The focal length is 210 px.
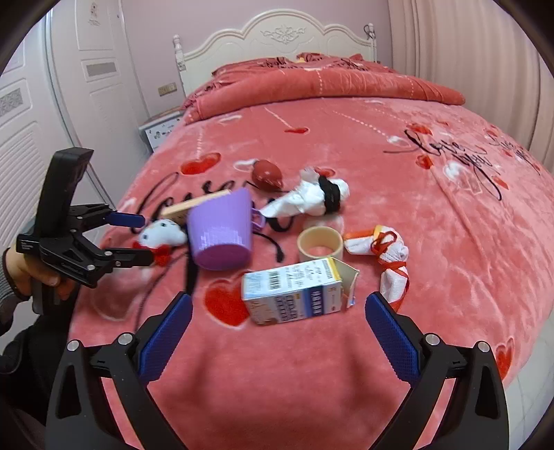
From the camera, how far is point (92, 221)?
190 millimetres

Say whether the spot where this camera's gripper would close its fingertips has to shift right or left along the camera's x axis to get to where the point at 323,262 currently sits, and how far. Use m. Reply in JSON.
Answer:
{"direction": "right", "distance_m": 0.032}

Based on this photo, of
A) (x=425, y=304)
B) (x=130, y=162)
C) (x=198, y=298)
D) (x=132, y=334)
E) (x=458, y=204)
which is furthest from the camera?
(x=130, y=162)

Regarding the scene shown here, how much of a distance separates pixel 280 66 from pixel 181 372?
180.8 cm

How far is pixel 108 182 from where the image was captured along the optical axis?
0.935 m

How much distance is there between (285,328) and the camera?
0.157 meters

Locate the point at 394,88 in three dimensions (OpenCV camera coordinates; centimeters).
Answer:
(56.8, -69.9, 72.8)

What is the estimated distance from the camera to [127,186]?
3.809 feet

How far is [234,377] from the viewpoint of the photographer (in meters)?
0.131

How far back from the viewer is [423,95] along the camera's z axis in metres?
0.750

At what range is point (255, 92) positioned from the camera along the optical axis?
67.0cm

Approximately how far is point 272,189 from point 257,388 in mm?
229

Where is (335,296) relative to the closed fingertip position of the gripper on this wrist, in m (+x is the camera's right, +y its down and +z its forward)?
(0.041, 0.008, 0.016)

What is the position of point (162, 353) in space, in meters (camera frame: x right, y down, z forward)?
(-0.049, 0.051, 0.072)

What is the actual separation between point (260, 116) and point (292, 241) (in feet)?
1.728

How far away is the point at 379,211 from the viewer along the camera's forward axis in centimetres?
23.7

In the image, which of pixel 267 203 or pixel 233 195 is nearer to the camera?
pixel 233 195

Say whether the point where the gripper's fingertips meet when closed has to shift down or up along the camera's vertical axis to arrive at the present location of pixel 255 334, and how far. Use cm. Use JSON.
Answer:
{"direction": "down", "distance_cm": 4.3}

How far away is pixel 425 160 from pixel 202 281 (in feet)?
1.391

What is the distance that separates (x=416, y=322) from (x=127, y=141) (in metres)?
1.745

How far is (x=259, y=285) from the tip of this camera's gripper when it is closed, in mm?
21

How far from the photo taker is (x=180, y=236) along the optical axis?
233 millimetres

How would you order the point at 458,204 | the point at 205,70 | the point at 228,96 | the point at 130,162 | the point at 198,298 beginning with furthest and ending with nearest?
the point at 205,70
the point at 130,162
the point at 228,96
the point at 458,204
the point at 198,298

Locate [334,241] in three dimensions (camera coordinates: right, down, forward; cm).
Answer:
(5.4, 0.7, 19.3)

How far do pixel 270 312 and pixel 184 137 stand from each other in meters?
0.611

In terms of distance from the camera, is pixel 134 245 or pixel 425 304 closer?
pixel 425 304
